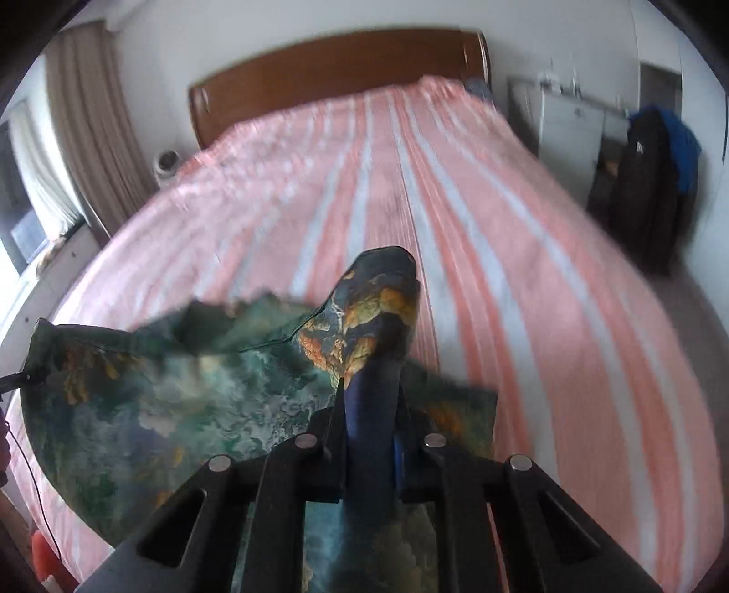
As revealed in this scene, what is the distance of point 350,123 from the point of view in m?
1.039

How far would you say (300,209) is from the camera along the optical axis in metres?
0.572

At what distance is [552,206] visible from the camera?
0.448m

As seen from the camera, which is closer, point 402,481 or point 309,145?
point 402,481

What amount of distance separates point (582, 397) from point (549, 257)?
0.701ft

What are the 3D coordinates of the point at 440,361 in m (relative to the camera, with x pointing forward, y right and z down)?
(0.277, 0.074, 0.048)

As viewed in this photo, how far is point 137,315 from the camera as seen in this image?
40.4 cm

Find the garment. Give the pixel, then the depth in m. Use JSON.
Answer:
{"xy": [173, 402], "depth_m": 0.250}

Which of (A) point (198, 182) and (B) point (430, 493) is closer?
(B) point (430, 493)

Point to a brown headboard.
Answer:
[337,63]

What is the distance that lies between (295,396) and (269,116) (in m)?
1.567

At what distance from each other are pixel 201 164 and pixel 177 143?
0.641m

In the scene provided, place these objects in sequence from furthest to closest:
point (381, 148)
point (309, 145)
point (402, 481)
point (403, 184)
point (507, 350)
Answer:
point (309, 145) > point (381, 148) > point (403, 184) > point (507, 350) > point (402, 481)

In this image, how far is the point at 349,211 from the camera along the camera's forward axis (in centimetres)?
53.1

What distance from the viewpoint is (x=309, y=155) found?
2.887 ft

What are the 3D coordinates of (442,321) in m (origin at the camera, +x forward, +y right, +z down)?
(0.311, 0.085, 0.009)

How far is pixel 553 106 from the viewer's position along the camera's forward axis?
0.844 metres

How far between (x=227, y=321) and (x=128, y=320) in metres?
0.302

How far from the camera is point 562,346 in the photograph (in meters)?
0.253
